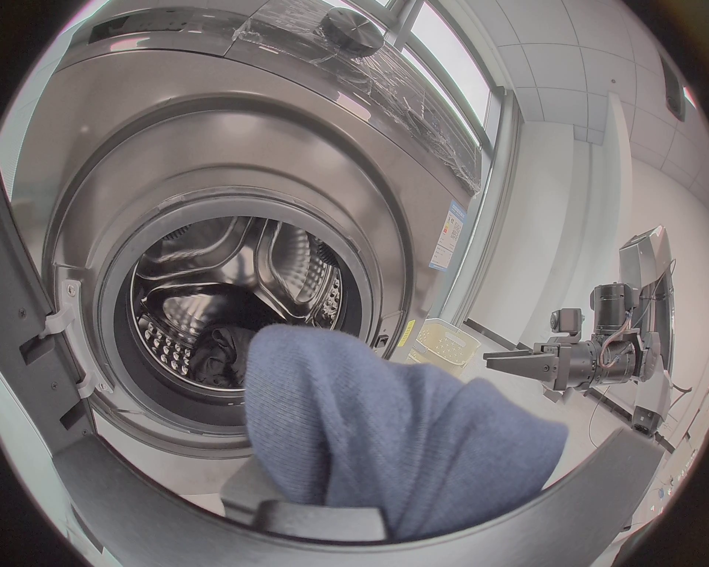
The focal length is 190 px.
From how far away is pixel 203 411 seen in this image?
0.633ft

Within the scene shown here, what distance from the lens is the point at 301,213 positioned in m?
0.152

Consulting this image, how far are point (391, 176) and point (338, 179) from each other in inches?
2.31

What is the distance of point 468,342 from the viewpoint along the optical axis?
777 millimetres

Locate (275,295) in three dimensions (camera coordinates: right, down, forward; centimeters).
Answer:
(-20.0, 3.2, 46.9)

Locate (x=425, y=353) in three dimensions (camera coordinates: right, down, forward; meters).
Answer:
(0.227, 0.226, 0.571)

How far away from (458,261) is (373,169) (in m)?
1.944

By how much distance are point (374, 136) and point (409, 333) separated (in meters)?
0.294

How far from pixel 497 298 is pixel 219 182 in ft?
8.364

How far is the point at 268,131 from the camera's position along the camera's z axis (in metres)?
0.113

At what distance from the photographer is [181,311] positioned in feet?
1.128

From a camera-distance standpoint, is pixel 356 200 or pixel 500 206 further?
pixel 500 206

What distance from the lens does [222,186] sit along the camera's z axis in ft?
0.372

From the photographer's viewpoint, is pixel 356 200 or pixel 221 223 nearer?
pixel 356 200

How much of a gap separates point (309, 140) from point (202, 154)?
0.272 feet

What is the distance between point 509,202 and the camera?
1.757 m

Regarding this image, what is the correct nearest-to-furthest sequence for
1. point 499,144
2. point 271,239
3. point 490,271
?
point 271,239 < point 499,144 < point 490,271

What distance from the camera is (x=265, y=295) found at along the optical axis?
1.476 ft

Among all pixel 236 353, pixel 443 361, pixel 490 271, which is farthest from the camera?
pixel 490 271

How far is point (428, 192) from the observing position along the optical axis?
0.218 metres

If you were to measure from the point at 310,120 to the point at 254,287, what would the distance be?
389mm

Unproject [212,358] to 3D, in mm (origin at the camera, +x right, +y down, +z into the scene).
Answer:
(-259, 139, 286)

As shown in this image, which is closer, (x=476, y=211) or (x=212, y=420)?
(x=212, y=420)
